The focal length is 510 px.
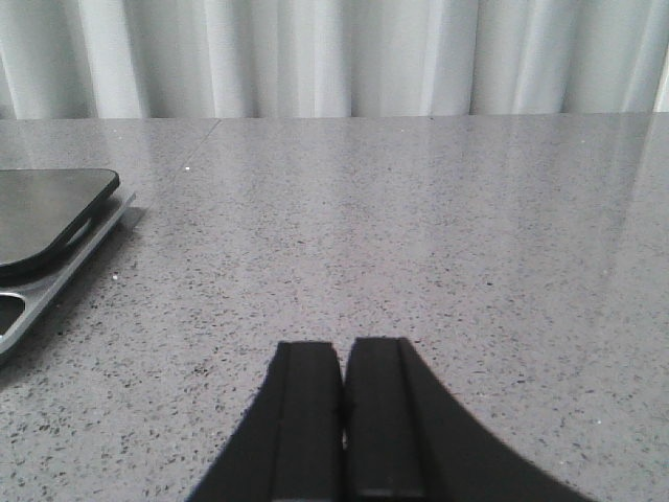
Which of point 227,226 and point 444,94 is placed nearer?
point 227,226

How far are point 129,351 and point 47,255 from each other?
0.235 feet

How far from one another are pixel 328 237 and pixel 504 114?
1.356 ft

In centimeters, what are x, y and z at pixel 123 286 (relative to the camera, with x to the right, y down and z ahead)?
(-12.1, 2.8, 30.3)

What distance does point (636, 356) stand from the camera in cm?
24.3

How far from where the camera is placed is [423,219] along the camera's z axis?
1.255 ft

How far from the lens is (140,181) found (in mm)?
461

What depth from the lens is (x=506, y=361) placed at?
0.790 feet

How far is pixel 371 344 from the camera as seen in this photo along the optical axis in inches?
4.13

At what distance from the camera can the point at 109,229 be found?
1.105ft

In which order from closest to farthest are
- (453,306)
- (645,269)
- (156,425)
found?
(156,425), (453,306), (645,269)

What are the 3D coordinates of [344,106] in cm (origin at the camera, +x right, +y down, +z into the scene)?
(1.7, -17.3, 67.3)

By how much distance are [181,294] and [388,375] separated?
0.728ft

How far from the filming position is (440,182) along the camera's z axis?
1.481 ft

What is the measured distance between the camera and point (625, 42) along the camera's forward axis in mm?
644

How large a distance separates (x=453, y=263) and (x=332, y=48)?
15.98 inches

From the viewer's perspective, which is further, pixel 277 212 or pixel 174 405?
pixel 277 212

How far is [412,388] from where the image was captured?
0.088 metres

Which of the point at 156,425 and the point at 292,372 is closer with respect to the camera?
the point at 292,372

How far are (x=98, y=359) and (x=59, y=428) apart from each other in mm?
42

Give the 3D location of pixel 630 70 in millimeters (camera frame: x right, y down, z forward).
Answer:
(379, -213, 657)

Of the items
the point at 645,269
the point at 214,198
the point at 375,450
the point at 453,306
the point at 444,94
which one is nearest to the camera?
the point at 375,450

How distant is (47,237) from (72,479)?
5.60 inches
